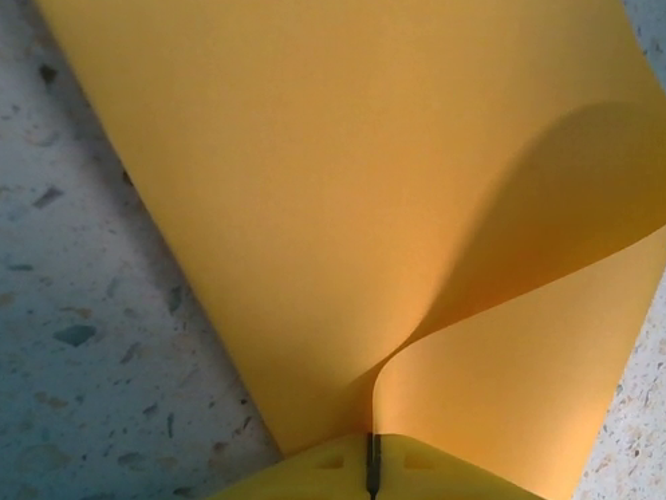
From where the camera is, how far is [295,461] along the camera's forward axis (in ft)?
0.250

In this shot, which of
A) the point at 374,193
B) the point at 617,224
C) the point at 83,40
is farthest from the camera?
the point at 617,224

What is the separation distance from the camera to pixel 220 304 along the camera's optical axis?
0.248ft

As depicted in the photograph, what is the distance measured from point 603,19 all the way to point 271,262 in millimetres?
82

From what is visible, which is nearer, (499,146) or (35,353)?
(35,353)

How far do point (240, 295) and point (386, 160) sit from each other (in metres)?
0.031

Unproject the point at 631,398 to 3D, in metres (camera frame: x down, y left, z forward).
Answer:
(0.040, -0.080, 0.132)

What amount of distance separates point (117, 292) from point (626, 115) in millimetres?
106

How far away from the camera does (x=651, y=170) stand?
11.8 cm

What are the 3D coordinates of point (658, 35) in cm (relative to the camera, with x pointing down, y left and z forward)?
(-4.7, -7.2, 11.1)

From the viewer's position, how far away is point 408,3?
0.267ft

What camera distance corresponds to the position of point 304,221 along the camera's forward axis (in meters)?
0.079

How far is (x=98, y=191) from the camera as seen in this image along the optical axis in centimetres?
6.7

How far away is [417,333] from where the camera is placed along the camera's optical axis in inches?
3.66

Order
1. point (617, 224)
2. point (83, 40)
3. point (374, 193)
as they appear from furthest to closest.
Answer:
point (617, 224)
point (374, 193)
point (83, 40)

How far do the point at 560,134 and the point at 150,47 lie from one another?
0.077 metres

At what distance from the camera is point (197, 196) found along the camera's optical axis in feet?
0.235

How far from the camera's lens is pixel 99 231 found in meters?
0.068

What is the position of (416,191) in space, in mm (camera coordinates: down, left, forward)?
(-10, -14, 88)

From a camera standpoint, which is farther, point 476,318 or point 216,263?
point 476,318
